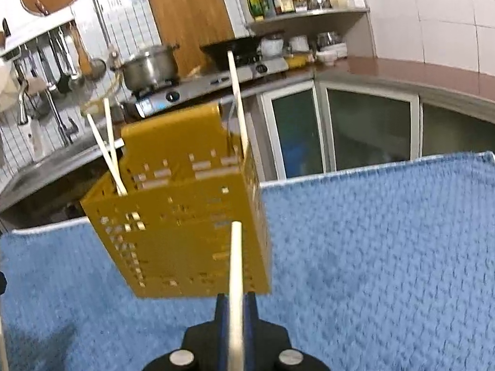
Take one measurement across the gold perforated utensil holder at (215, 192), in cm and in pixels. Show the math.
Physical size ≈ 18.2 cm
Opposite edges: (155, 118), (190, 296)
Size in pixels = √((190 - 155)² + (296 - 118)²) = 181 px
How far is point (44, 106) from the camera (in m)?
1.166
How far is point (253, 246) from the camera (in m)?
0.245
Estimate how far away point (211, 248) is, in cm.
25.1
